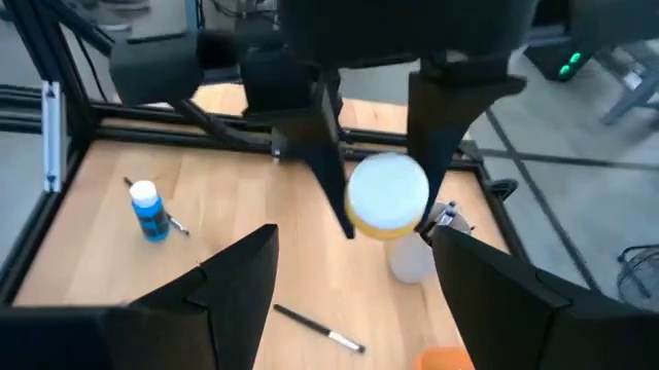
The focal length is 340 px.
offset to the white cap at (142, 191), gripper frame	232 millimeters left / 94 millimeters down / 271 millimeters forward
